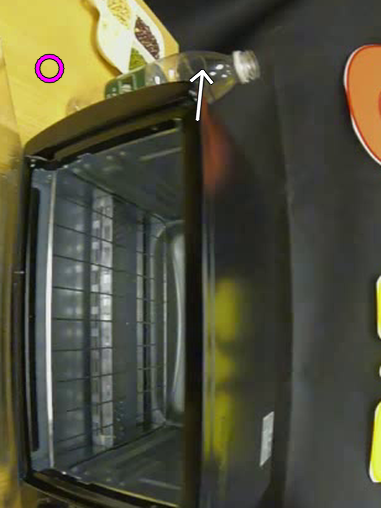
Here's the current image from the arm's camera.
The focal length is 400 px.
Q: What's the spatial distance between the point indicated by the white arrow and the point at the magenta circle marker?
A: It comes to 17.6cm.
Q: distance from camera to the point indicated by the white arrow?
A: Somewhere near 33.3cm.
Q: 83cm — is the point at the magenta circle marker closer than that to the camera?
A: Yes
